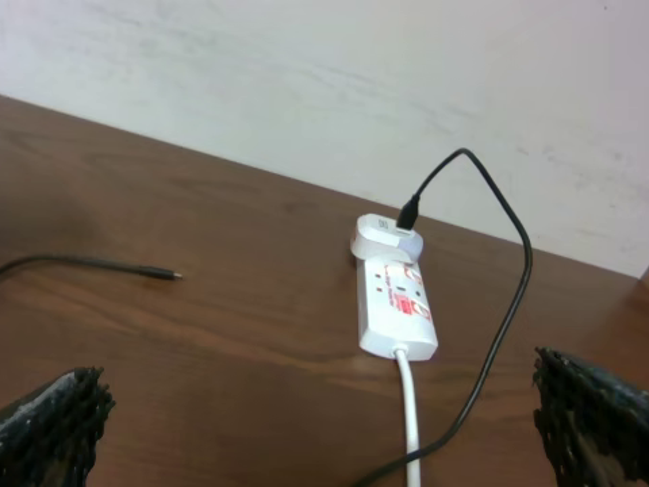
the socket at (395, 298) → the pale wall at (422, 81) length (centimetres) = 30.8
estimated depth of the plug at (406, 215) (centimetres) = 45.2
the socket at (395, 298) rearward offset from point (310, 413) (centimetres) = 9.2
the pale wall at (422, 81) range from camera (centimetres) = 55.3
point (95, 196) distance from lens (centimetres) = 43.1
point (245, 215) to the plug at (406, 215) straight line (centimetres) = 17.6
range delta point (425, 156) minus point (261, 426) (centimetres) = 32.8
